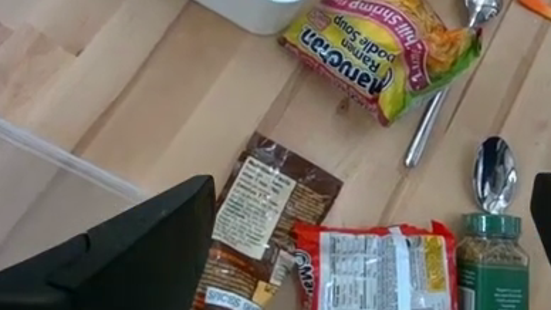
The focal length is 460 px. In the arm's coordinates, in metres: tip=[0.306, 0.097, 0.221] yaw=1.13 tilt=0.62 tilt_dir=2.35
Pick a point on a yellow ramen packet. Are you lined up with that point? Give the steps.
Yellow ramen packet: at (381, 31)
Where the gripper would land if it went straight down: (272, 209)
Error right in the image ≈ 0.065 m
Error up in the image ≈ 0.119 m
Image right, in the arm's axes = (cos(yaw), sin(yaw)) = (cos(1.13), sin(1.13)) = (0.427, 0.904)
Image up, in the arm's axes = (-sin(yaw), cos(yaw)) = (-0.904, 0.427)
Move = error right × image right + error up × image up = 0.065 × (0.427, 0.904) + 0.119 × (-0.904, 0.427) = (-0.080, 0.110) m
Goal = tip + move = (0.306, 0.097) + (-0.080, 0.110) = (0.226, 0.207) m
Length of the move = √((-0.080)² + 0.110²) = 0.136 m
Lined up (within 0.02 m)? 0.136 ≥ 0.02, so no
